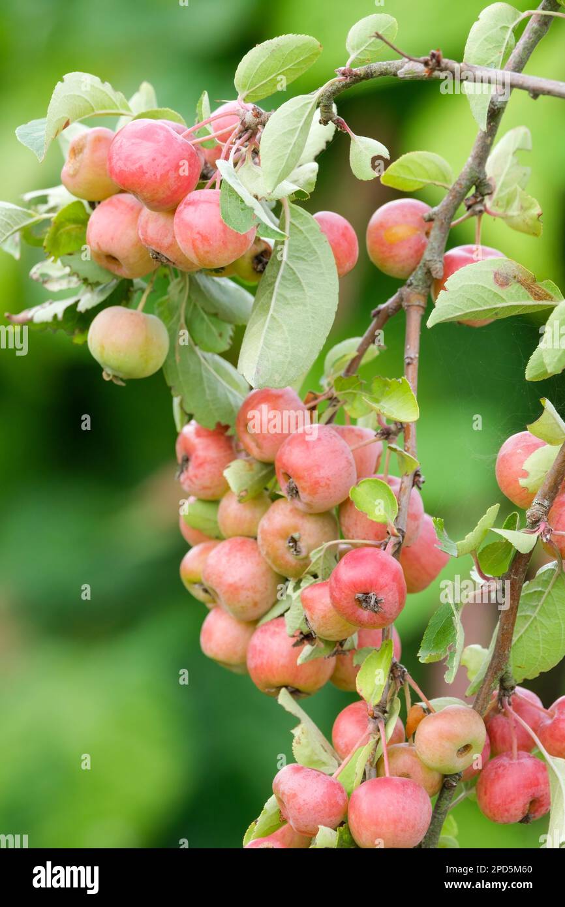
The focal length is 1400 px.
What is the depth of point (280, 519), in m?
0.50
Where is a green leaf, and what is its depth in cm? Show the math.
Position in the image: (291, 306)
Edges: (269, 385), (315, 220)
Apparent size = sqrt((315 - 269)**2 + (385 - 220)**2) = 171 px
Physical size ~ 5.9 cm
Depth = focal length * physical size / apparent size = 1400 * 5.9 / 171 = 48.3 cm
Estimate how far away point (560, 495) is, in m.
0.47
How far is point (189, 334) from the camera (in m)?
0.56
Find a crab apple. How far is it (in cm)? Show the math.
Position in the image: (153, 164)
Edges: (117, 134), (188, 193)
Apparent size = sqrt((188 - 117)**2 + (193 - 134)**2) = 92 px
Physical size ~ 3.1 cm
Depth = focal length * physical size / apparent size = 1400 * 3.1 / 92 = 47.2 cm
